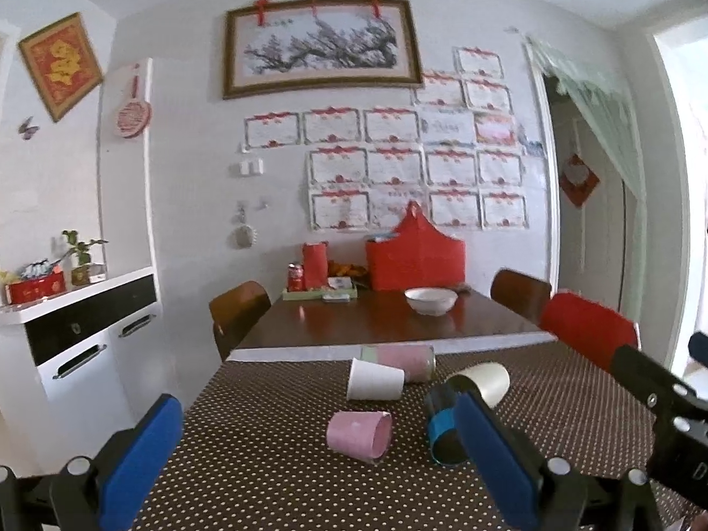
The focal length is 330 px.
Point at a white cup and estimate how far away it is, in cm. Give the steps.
Pixel: (372, 382)
Edge pixels: (372, 400), (379, 364)
Apparent size = √((379 - 372)² + (400 - 364)²) = 37 px
Real size ≈ 6.0 cm
Distance from the camera = focal length × real size / apparent size = 330 × 6.0 / 37 = 53.5 cm
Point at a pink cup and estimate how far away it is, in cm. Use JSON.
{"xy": [360, 435], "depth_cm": 37.7}
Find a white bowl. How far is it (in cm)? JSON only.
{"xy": [437, 304], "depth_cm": 96.7}
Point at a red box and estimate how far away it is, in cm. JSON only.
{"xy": [420, 256], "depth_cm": 131.8}
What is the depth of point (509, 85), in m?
1.261
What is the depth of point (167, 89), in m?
1.390
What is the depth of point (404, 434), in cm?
44.1
